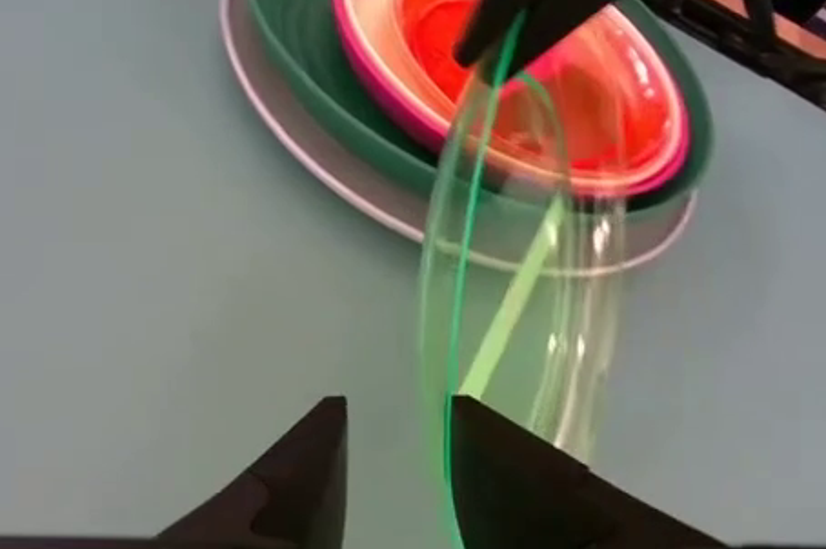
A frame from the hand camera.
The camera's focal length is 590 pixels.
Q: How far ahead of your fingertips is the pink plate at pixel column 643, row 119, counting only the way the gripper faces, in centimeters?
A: 21.0 centimeters
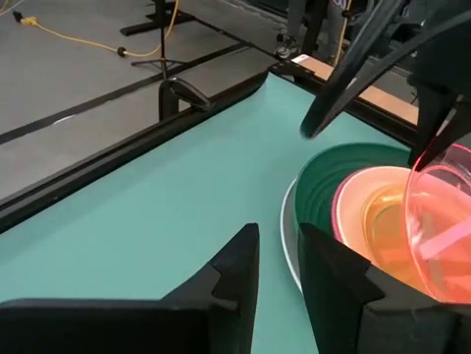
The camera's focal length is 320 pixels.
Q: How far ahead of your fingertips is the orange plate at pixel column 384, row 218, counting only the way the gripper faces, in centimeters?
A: 18.6 centimeters
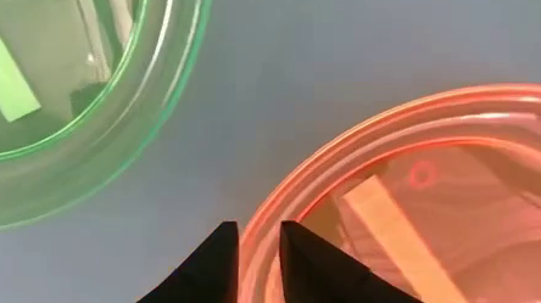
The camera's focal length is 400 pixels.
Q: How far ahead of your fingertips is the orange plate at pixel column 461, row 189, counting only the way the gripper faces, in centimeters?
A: 2.0 centimeters
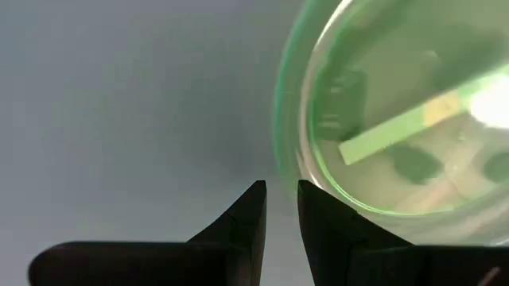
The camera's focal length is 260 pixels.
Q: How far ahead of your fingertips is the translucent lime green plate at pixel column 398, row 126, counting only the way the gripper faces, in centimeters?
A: 2.4 centimeters
